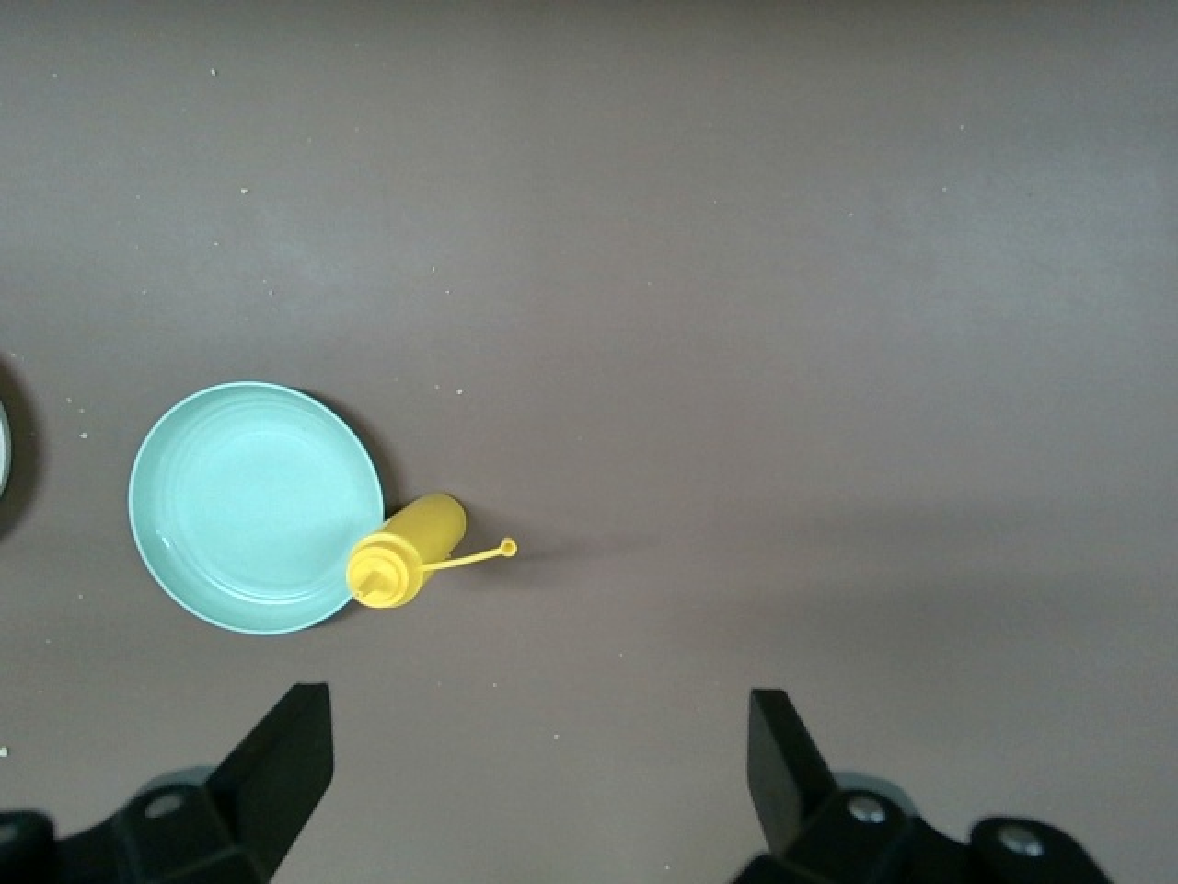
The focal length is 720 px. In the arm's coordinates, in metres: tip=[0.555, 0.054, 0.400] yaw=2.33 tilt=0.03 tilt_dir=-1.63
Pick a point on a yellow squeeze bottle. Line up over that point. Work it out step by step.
Yellow squeeze bottle: pixel (398, 557)
Where the gripper would land: (587, 475)
Offset right in the image: about -0.108 m
Offset up in the image: about -0.028 m
Image right, in the arm's axes = (cos(yaw), sin(yaw)) = (cos(2.33), sin(2.33)) = (-0.688, 0.725)
Image up, in the arm's axes = (-sin(yaw), cos(yaw)) = (-0.725, -0.688)
Move = offset right * image right + offset up * image up = -0.108 * (-0.688, 0.725) + (-0.028) * (-0.725, -0.688) = (0.095, -0.059) m
New position = tip + move = (0.555, 0.054) + (0.095, -0.059) = (0.650, -0.005) m
Distance to move = sqrt(0.095^2 + (-0.059)^2) = 0.112 m
Lined up to begin with (within 0.02 m)? 0.112 >= 0.02, so no
